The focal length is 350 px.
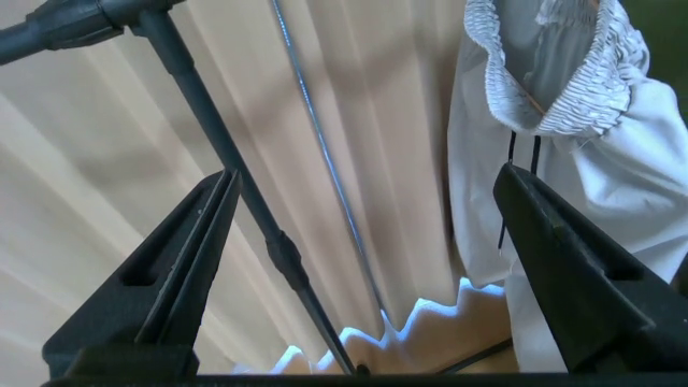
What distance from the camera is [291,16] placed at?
0.477 meters

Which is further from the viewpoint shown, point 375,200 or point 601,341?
point 375,200

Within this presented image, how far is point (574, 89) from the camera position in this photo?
0.232 metres

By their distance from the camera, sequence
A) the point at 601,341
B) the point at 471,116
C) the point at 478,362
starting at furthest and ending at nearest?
the point at 478,362 > the point at 471,116 > the point at 601,341

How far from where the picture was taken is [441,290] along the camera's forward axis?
3.483ft

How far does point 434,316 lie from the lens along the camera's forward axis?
44.36 inches

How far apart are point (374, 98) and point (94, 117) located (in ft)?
1.447

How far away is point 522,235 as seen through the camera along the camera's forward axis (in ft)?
0.454

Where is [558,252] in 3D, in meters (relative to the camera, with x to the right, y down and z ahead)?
(0.073, 0.019, 0.116)

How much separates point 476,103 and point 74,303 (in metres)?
0.892

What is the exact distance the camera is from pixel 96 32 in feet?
0.751

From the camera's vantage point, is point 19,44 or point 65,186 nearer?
point 19,44

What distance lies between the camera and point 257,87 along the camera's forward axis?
545 mm

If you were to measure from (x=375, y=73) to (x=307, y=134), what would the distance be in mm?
155

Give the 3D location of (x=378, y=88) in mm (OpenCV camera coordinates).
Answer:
(64, -184, 604)

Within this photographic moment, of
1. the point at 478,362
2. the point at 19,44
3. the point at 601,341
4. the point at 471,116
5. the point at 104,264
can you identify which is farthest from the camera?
the point at 478,362

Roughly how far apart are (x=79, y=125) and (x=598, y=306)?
0.629m

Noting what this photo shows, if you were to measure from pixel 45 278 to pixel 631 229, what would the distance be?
0.916 meters

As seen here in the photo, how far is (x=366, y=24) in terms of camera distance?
525 mm

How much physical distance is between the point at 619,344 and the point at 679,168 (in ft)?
0.647

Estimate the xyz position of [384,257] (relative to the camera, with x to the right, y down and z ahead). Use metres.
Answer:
(0.112, 0.167, 0.927)

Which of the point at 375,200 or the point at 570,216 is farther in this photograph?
the point at 375,200

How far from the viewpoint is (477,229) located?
0.622 m
